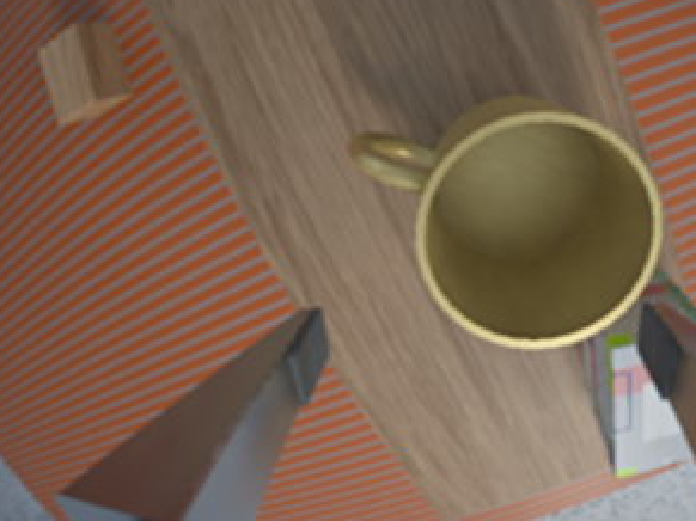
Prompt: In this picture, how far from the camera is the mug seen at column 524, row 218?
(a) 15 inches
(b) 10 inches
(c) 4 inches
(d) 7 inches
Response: (b)

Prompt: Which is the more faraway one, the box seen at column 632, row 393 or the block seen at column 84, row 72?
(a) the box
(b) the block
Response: (b)

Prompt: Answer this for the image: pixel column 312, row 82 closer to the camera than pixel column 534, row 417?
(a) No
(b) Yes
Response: (b)

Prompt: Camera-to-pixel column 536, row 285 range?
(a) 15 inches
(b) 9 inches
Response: (b)

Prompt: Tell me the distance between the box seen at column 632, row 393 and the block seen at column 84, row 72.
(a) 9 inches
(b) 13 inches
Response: (b)

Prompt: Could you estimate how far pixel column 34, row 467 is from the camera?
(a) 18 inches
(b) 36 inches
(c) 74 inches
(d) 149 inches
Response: (a)

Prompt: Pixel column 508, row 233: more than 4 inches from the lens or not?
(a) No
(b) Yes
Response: (b)

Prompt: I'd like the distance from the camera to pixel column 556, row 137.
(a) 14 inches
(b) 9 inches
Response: (b)

